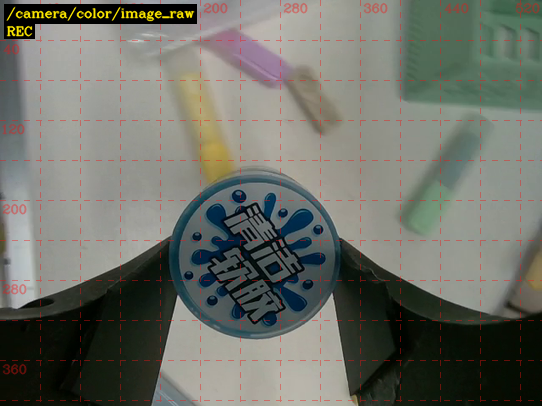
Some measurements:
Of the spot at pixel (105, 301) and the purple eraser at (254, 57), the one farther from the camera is the purple eraser at (254, 57).
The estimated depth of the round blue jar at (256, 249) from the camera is 4.7 inches.
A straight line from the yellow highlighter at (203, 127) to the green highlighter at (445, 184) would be 8.4 inches long.
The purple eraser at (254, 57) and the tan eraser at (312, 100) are 2.2 inches apart.
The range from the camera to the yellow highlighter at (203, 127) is 10.2 inches.
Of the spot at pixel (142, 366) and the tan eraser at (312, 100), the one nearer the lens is the spot at pixel (142, 366).
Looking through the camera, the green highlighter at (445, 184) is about 11.5 inches away.
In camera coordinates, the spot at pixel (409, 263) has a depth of 11.5 inches.
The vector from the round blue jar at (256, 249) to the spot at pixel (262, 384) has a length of 8.3 inches.
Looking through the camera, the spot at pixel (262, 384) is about 11.0 inches away.
